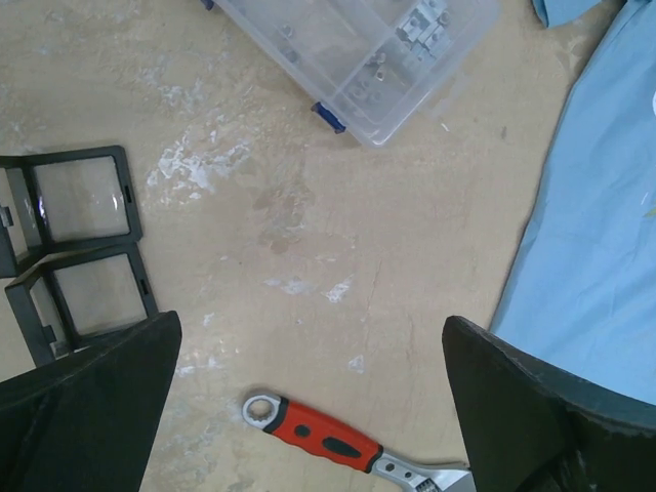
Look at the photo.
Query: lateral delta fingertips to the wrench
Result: 3.1 cm left
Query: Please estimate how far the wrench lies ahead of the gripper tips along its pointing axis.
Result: 5.9 cm
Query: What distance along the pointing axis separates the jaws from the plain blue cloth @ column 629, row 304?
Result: 16.4 cm
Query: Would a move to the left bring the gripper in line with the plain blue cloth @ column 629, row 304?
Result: No
